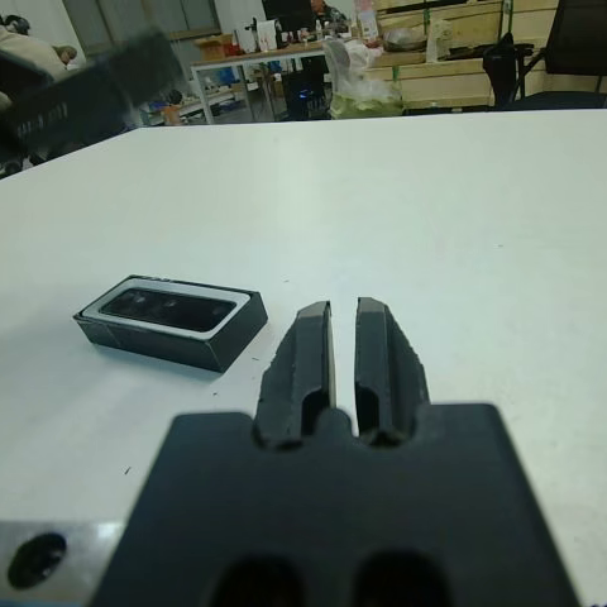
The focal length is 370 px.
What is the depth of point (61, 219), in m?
0.443
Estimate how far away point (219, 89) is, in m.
3.897
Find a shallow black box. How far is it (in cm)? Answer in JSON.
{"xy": [211, 350], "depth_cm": 19.6}
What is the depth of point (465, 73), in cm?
212.2
